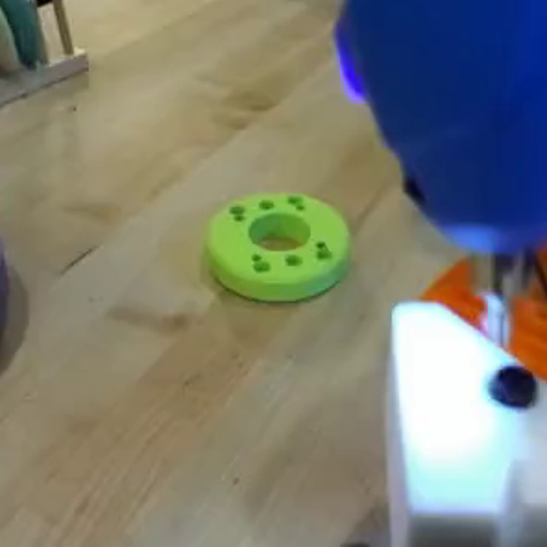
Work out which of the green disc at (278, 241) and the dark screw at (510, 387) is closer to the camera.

dark screw

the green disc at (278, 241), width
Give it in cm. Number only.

8.5

